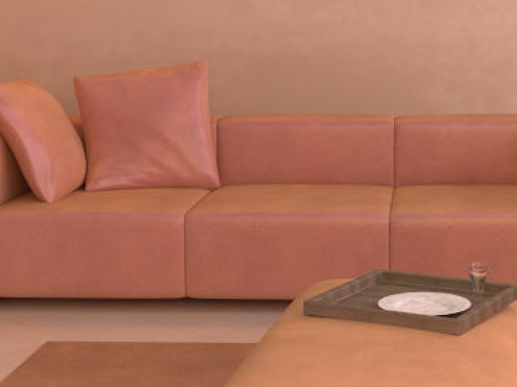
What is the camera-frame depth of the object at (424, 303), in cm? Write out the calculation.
Opposite edges: (377, 303), (471, 303)
Actual span across the line of sight: about 24.3 cm
Span in pixels = 471 - 377 = 94 px
Focal length: about 1180 px
Distance = focal length * actual span / span in pixels = 1180 * 24.3 / 94 = 305.0 cm
